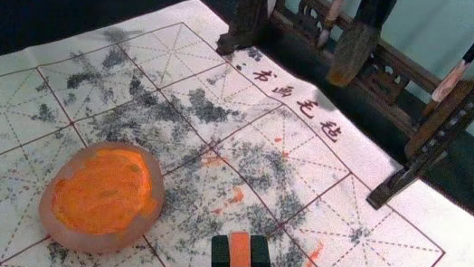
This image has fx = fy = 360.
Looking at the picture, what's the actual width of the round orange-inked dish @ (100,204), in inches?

approx. 3.9 in

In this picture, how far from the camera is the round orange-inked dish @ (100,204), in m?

approx. 0.282 m

